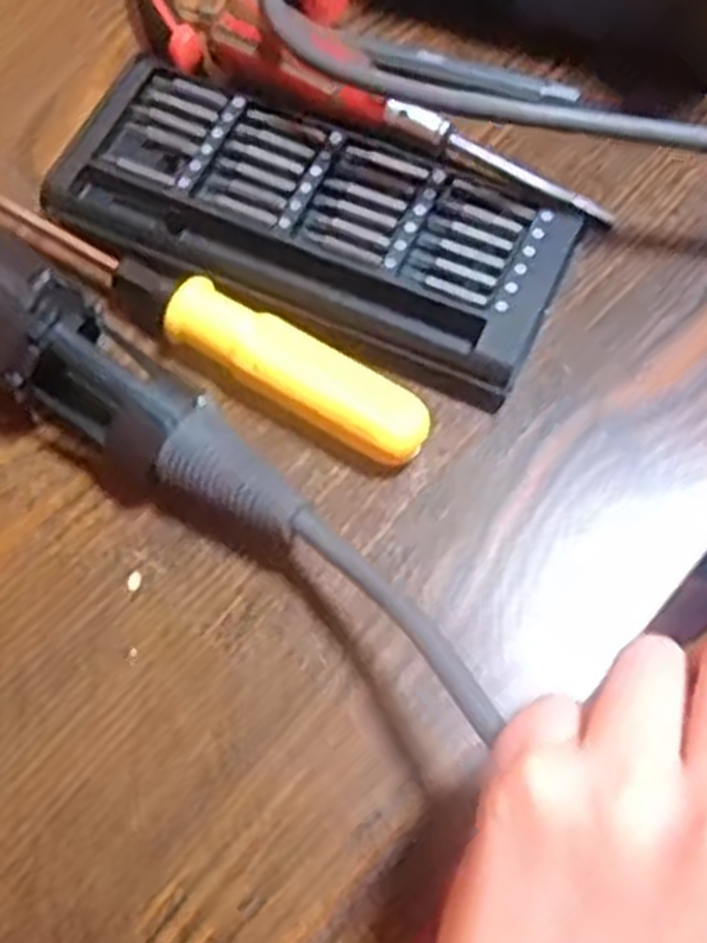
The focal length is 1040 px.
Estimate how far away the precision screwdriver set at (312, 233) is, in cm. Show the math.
Edges: (86, 122), (545, 317)
True size ~ 15.3 cm
Size in the image = sqrt((545 - 86)**2 + (317 - 122)**2) = 499 px
Depth = focal length * true size / size in the image = 1040 * 15.3 / 499 = 31.9 cm
